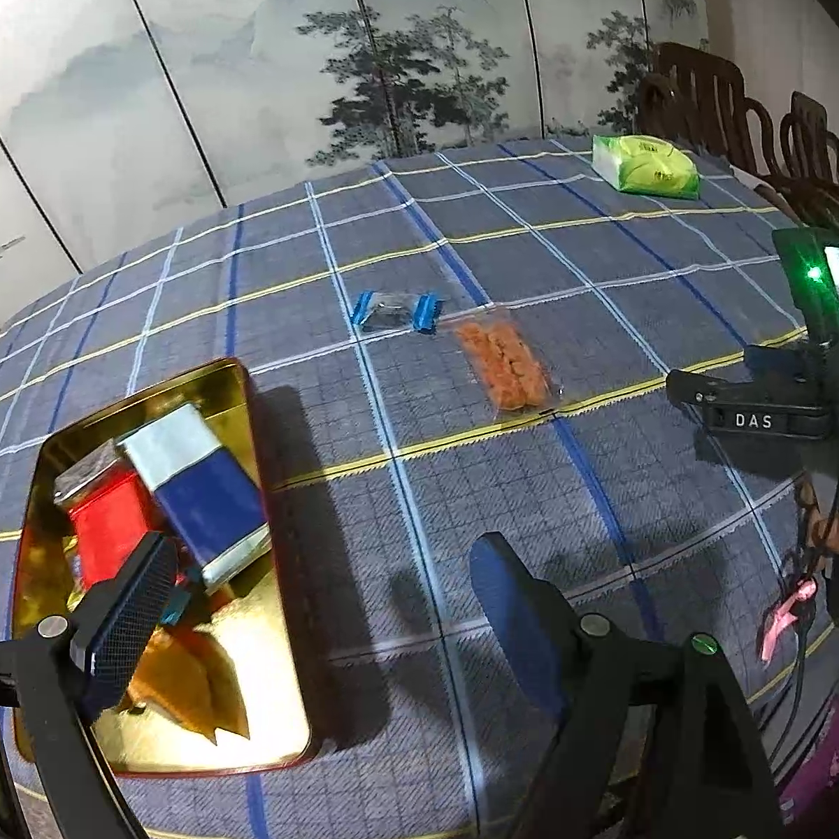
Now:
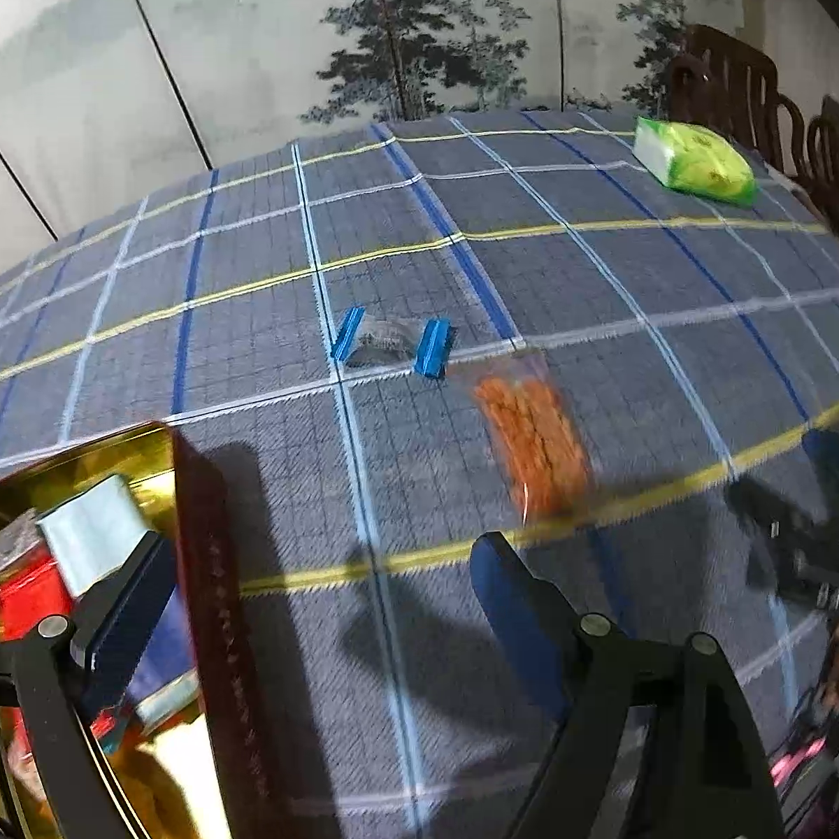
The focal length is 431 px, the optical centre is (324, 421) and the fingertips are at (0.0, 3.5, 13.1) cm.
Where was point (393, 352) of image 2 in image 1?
[397, 316]
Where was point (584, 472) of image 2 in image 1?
[544, 381]
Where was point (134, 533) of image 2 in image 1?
[208, 438]
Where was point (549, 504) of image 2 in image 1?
[517, 400]
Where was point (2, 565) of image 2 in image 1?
[78, 486]
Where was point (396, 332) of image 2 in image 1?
[398, 301]
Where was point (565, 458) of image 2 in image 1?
[529, 371]
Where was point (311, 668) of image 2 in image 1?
[348, 532]
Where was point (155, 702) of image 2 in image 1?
[219, 564]
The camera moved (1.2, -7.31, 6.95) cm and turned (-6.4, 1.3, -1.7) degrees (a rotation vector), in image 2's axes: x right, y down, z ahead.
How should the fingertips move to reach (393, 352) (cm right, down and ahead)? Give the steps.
In image 1: (397, 316)
Lens distortion: small
Without the rotation = (397, 316) rotated by (6.4, -1.3, 1.7) degrees = (393, 266)
Disparity in y = 266 - 352 = -86 px
Pixels from centre = 266 - 421 = -155 px
Depth = (focal length · move down - pixels from centre · move ahead) / disparity = (431 · (-7.31) - (-155) · 6.95) / (-86) = (-3150.61 - (-1077.25)) / (-86) = -2073.36 / (-86) = 24.1 cm
Right of the camera ≈ 4.0 cm
Down from the camera ≈ -4.0 cm
From the fingertips = (right, down, depth) - fingertips = (4.0, -4.0, 24.1) - (0.0, 3.5, 13.1) = (4.0, -7.5, 11.0) cm
If I closed now, would that point be between the fingertips? no
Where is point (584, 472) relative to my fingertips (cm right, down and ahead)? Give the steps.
In image 1: (544, 381)
Lens distortion: too large to triangulate
Depth by eye ≈ 16.7 cm
Right of the camera ≈ 11.7 cm
Down from the camera ≈ 2.3 cm
From the fingertips = (right, down, depth) - fingertips = (11.7, 2.3, 16.7) - (0.0, 3.5, 13.1) = (11.7, -1.2, 3.6) cm
If I closed now, would that point be between the fingertips? no
